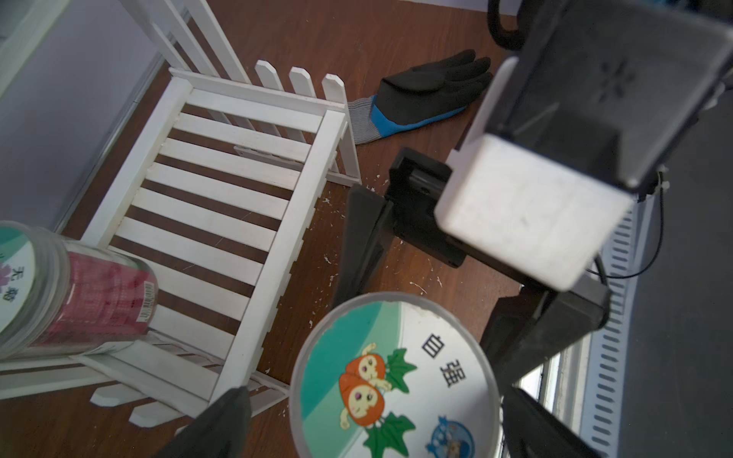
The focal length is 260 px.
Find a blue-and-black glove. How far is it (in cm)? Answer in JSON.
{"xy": [421, 96], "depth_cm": 41.6}
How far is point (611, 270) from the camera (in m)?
0.34
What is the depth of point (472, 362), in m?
0.10
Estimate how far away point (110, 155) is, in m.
0.46
